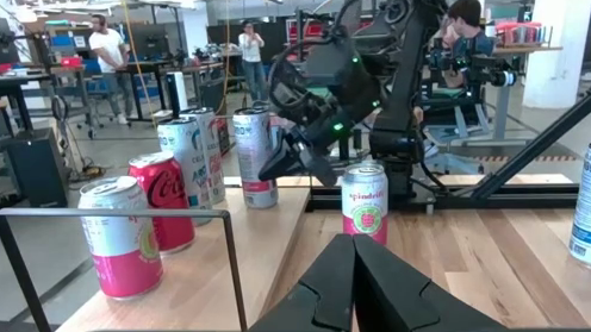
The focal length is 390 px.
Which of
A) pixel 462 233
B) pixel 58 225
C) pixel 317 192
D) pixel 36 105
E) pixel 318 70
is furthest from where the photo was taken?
pixel 36 105

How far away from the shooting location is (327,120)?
524 mm

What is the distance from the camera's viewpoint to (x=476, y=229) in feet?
1.975

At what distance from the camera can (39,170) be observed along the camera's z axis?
3254 mm

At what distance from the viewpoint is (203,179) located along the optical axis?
0.577m

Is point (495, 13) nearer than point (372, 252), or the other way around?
point (372, 252)

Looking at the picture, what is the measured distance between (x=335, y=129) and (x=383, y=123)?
0.516ft

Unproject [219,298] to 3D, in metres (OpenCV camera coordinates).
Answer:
(-0.081, 0.142, 0.411)

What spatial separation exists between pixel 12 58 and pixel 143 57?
4.046 feet

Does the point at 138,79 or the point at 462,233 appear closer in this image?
the point at 462,233

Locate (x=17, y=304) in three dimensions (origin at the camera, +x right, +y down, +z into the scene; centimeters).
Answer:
(-142.7, 71.2, 201.9)

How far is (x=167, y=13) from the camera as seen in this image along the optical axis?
4.675 meters

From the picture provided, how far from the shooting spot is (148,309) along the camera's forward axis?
401 mm

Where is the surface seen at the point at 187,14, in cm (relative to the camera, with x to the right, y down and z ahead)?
(-124.6, -175.6, 464.9)

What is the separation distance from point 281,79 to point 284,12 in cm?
440.7

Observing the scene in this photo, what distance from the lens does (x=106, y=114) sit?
17.324 ft

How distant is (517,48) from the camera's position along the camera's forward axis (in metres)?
3.228

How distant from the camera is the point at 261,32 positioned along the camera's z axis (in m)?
4.649

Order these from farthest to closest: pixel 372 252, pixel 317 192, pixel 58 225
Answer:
pixel 58 225, pixel 317 192, pixel 372 252

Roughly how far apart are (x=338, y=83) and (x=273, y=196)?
0.791 feet

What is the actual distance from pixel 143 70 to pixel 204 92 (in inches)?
40.66

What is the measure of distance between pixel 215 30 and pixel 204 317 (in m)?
4.706

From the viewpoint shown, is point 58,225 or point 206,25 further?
point 206,25
